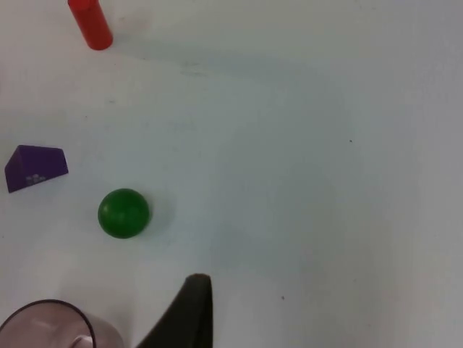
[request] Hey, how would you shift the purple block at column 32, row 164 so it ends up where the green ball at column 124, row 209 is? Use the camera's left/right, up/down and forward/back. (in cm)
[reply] 9.8 cm to the right, 4.1 cm down, 4.5 cm back
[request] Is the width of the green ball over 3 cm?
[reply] yes
